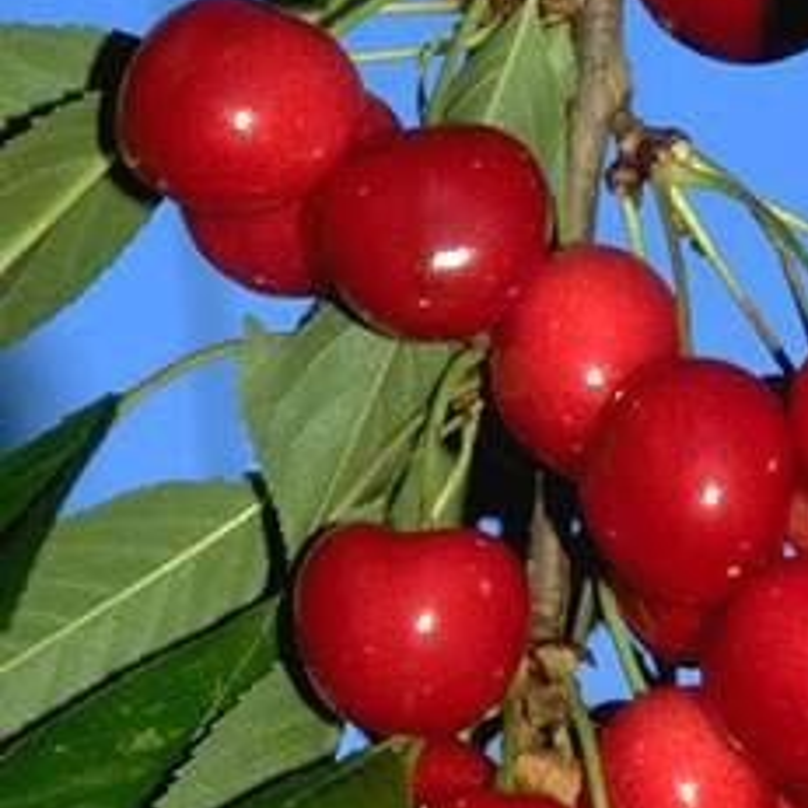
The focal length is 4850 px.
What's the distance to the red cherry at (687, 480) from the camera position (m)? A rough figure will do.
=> 0.49 metres
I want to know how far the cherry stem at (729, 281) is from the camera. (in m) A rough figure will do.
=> 0.54 metres
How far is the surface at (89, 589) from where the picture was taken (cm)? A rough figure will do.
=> 58 centimetres
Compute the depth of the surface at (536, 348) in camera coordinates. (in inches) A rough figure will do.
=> 20 inches
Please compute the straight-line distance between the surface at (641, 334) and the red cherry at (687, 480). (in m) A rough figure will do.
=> 0.02 metres
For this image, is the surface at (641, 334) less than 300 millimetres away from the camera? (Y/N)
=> N
